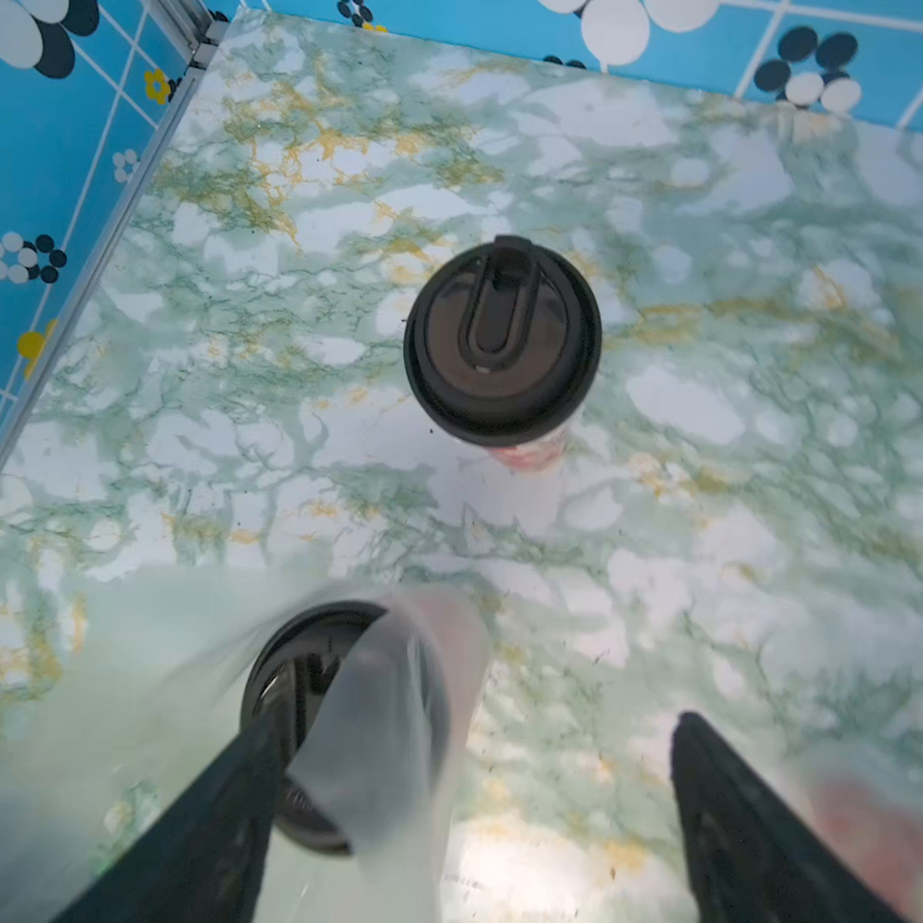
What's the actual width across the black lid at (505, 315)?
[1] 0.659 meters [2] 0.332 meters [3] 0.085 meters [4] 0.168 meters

[3] 0.085 meters

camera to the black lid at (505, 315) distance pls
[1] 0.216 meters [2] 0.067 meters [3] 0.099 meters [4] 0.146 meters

[1] 0.216 meters

